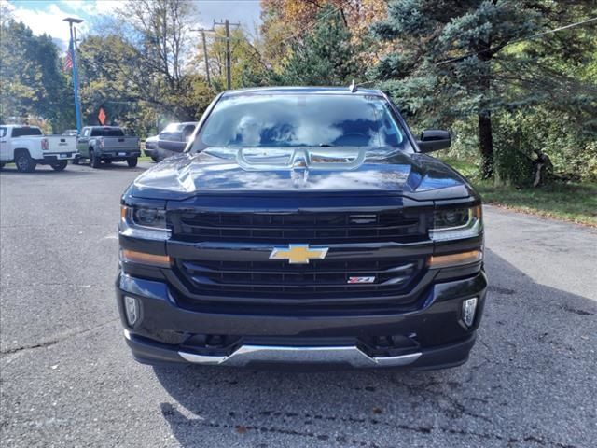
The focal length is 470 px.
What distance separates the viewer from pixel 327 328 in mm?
2246

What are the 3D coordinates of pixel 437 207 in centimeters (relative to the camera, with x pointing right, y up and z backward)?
(68, 8, -230)

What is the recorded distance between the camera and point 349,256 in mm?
2254

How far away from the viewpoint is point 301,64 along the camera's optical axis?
17906mm

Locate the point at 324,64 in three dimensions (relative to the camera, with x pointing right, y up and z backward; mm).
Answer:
(947, 5871, -17172)

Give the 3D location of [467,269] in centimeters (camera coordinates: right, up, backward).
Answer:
(87, -23, -239)

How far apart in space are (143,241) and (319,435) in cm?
134

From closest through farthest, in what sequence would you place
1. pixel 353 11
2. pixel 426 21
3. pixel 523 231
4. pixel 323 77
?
pixel 523 231 < pixel 426 21 < pixel 323 77 < pixel 353 11

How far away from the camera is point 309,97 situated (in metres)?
4.06

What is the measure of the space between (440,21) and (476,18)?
4.25ft

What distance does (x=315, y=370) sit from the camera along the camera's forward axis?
7.43ft

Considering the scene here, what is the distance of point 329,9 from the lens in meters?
23.5

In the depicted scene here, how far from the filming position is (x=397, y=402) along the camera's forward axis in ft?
8.77

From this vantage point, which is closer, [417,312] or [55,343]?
[417,312]

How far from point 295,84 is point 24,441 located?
1722 centimetres

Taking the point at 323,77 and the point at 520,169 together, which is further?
the point at 323,77

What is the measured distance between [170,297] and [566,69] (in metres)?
13.3

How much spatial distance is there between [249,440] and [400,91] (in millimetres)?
10174

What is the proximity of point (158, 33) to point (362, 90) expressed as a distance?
3574cm

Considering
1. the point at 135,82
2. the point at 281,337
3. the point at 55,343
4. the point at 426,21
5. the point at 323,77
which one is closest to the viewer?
the point at 281,337

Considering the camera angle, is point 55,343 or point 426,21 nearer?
point 55,343

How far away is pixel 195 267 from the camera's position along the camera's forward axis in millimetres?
2320

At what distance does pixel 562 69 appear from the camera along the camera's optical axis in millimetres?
12008
